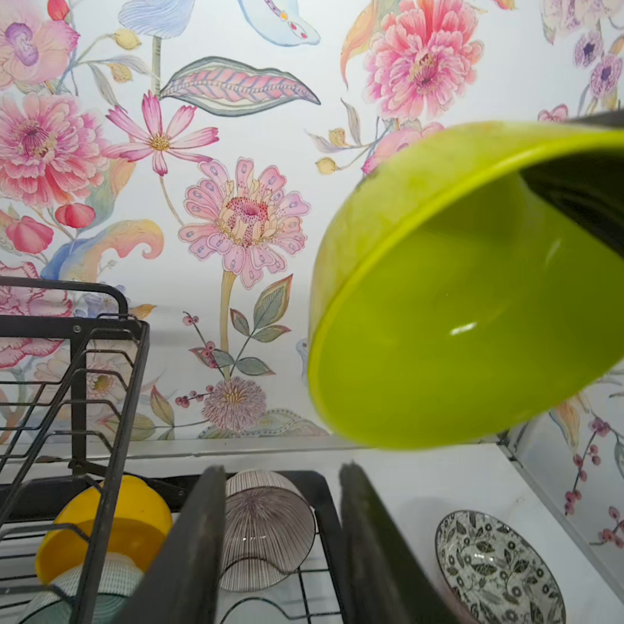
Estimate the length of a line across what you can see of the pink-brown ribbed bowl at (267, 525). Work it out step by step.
Actual span ≈ 10.8 cm
Edges: (266, 588), (273, 471)
Span in the image = √((273 - 266)² + (588 - 471)²) = 117 px
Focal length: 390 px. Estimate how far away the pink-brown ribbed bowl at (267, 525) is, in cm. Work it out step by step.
Distance = focal length · actual span / span in the image = 390 · 10.8 / 117 = 36.0 cm
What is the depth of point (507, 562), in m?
0.41
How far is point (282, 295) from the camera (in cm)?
51.0
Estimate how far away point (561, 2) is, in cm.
41.7
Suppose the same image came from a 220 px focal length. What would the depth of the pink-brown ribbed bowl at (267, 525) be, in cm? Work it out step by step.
Distance = focal length · actual span / span in the image = 220 · 10.8 / 117 = 20.3 cm
